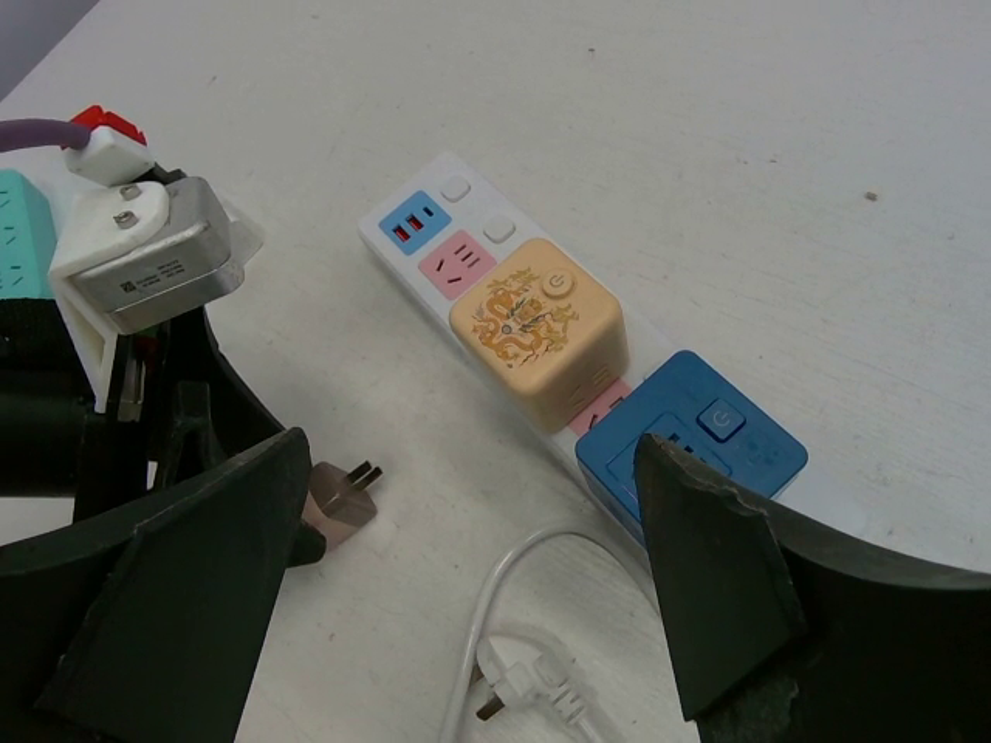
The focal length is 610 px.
**Question:** 4.1 in: is the smooth beige cube wider than that? Return a boolean.
**Answer:** false

**Question:** How much distance separates the camera from the white power strip?
**Answer:** around 13.6 in

**Question:** Say the depth of the smooth beige cube.
**Answer:** around 9.6 in

**Question:** Quick check: how far is the smooth beige cube at <542, 324> from the white power strip at <476, 215>?
**Answer:** around 5.1 in

